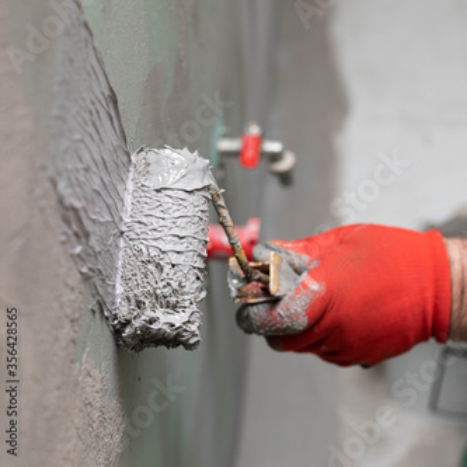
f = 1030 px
- Work out how far the paint roller at x=177, y=253 is from the camera's viewpoint. Answer in cm.
- 59.4cm
- Camera distance of the red work glove at x=358, y=295? Answer in cm.
- 70.2cm
- Determine whether the glove cuff at x=439, y=286 is located at a distance greater than 110cm from the camera. Return a boolean.
- false
- Taking depth into account, what's the distance between the paint roller at x=177, y=253 and the red work glove at x=358, y=295? Answer in cm.
- 15.4cm
- Quick one: depth of the surface at x=131, y=271? Answer in cm.
- 59.3cm
- Can you tell me whether the surface at x=376, y=260 or the surface at x=115, y=299 is closer to the camera?
- the surface at x=115, y=299
- Could you tell me how far apart the surface at x=147, y=331 and the glove cuff at x=439, y=286 really are? Answer in cm.
- 23.1cm
